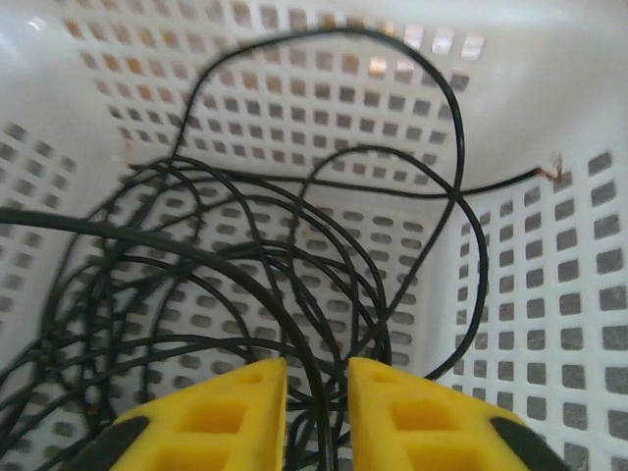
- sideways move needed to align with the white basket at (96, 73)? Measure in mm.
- 100 mm to the left
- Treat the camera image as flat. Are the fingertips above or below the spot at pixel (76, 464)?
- above
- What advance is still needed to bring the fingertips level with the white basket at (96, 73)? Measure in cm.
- approximately 11.7 cm
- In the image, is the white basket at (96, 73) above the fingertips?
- yes
